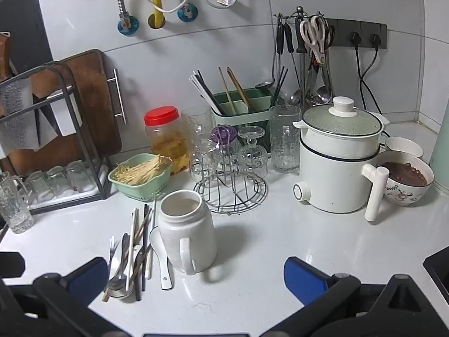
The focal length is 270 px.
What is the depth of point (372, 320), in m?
0.055
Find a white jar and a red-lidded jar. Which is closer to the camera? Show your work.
White jar: at (184, 221), depth ≈ 39.5 cm
Red-lidded jar: at (164, 129), depth ≈ 67.8 cm
Compare the depths: 39.5 < 67.8
Closer: white jar
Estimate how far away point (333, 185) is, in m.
0.470
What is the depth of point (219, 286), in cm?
42.4
